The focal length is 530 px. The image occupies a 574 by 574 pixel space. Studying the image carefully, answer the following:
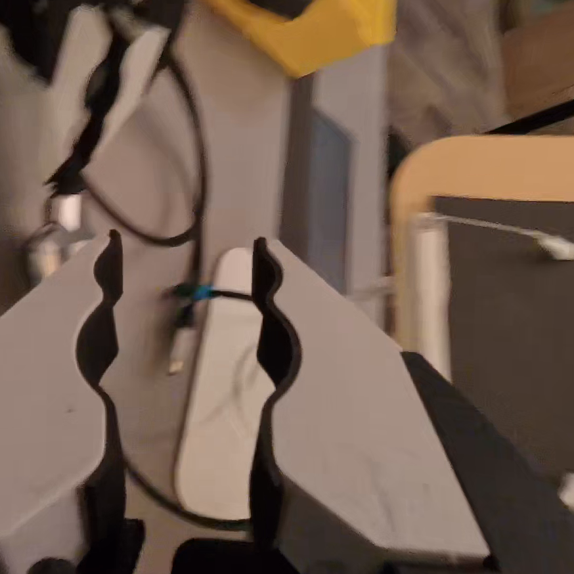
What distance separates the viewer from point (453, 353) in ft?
1.135

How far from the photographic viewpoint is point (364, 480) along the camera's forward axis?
0.241 feet

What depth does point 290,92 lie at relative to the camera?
1.943 feet

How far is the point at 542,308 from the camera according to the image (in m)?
0.362

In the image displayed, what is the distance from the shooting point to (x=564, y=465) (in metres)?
0.334

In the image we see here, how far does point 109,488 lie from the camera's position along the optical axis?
0.072m

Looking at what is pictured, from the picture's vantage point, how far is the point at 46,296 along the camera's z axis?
9.9cm

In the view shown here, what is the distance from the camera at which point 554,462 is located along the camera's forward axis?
1.096ft
